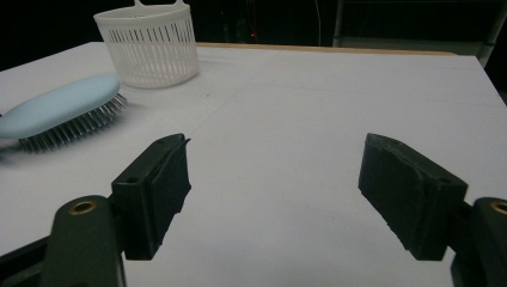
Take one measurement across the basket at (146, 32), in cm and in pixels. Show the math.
Real size: about 11.7 cm
Opposite edges: (111, 57), (192, 29)
Size in the image = sqrt((192 - 111)^2 + (57 - 29)^2) = 86 px
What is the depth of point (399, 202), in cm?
8.1
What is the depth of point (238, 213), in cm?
17.5
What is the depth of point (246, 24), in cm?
193.7
